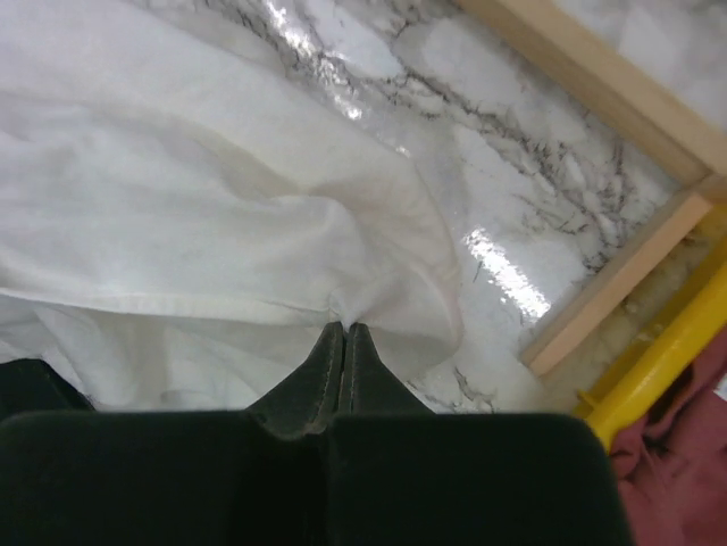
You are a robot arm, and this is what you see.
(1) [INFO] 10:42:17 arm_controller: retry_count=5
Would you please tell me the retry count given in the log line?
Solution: The retry count is 5.
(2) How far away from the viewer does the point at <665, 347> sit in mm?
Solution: 195 millimetres
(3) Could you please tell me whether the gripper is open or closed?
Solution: It looks closed.
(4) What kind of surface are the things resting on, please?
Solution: They are on a shiny white surface with a grey and brown marble pattern.
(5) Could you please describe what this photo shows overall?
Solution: The photo looks down past a dark gripper at a white cloth spread over a marble-patterned surface. Light wooden pieces are on the right, next to a yellow object with a smooth edge. Some dark red fabric is visible in the lower right corner.
